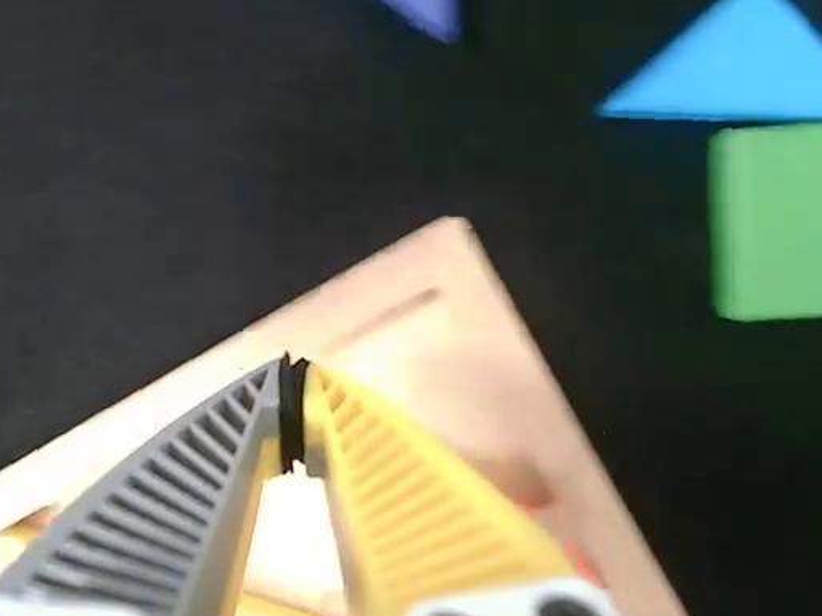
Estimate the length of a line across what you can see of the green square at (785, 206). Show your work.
Real span: about 3.4 cm
Edges: (785, 126), (785, 317)
Span in pixels = 317 - 126 = 191 px
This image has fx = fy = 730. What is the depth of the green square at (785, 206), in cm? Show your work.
Depth = focal length * real span / span in pixels = 730 * 3.4 / 191 = 13.0 cm
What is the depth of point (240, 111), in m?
0.150
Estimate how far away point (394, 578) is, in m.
0.083
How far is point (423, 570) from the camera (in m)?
0.083
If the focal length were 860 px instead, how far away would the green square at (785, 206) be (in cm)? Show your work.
Depth = focal length * real span / span in pixels = 860 * 3.4 / 191 = 15.3 cm
